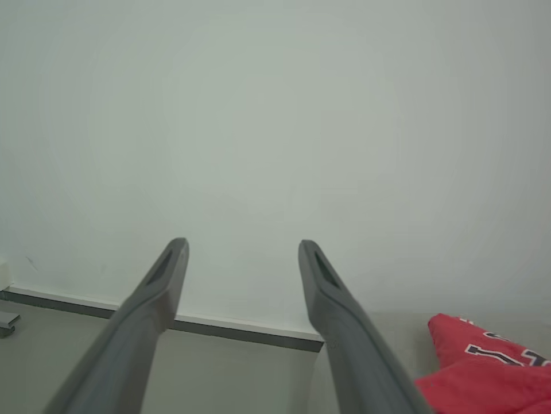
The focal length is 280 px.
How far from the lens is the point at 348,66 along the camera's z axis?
22.30 inches

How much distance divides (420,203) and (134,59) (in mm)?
686

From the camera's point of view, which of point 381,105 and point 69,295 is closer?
point 381,105

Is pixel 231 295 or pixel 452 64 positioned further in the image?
pixel 231 295

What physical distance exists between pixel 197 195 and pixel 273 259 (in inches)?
9.70

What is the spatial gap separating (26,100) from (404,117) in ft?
2.846

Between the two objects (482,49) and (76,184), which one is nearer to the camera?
(482,49)

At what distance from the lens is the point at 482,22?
52.5 cm

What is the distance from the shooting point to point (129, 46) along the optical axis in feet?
1.916

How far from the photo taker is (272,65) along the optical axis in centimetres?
57.6

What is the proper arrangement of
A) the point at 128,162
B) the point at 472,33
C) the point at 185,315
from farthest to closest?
the point at 185,315 > the point at 128,162 > the point at 472,33

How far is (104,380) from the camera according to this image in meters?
0.052

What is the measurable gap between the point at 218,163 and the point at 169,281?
0.584 meters

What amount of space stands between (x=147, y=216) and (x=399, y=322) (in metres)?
0.605

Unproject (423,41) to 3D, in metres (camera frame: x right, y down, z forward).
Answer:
(0.262, -0.294, 0.543)

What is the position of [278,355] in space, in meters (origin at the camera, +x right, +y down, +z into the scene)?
(0.008, 0.422, 0.772)

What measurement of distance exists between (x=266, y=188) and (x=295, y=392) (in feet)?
1.657

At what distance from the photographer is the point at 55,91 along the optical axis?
2.042 feet

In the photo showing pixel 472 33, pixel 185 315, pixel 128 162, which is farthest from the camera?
pixel 185 315

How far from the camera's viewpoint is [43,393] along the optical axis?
0.562 meters

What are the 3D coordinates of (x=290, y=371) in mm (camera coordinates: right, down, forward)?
(38, 439, 724)

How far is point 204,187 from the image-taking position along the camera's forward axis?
0.664 m

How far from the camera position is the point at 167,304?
0.079 meters
